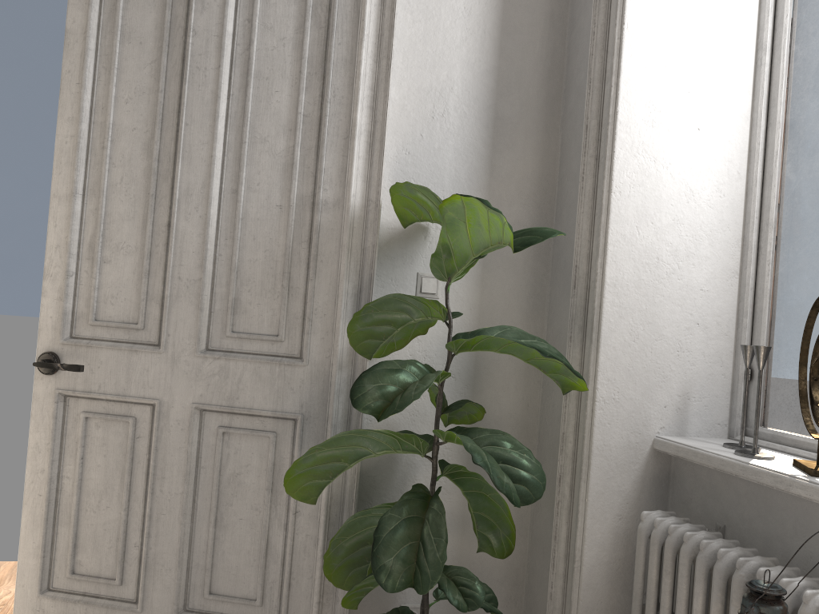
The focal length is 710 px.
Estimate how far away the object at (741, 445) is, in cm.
197.8
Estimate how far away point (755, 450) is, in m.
1.802
